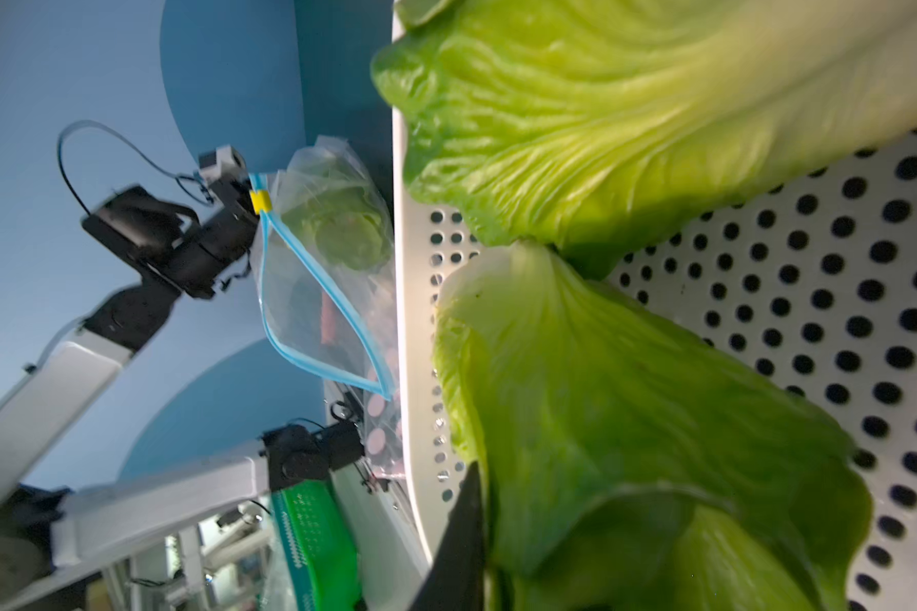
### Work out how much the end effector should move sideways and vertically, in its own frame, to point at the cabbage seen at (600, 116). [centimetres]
Aligning the claw with the cabbage seen at (600, 116) in the gripper's frame takes 1.7 centimetres to the right and 8.5 centimetres up.

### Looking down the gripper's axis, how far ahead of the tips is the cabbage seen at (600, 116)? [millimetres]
About 14 millimetres.

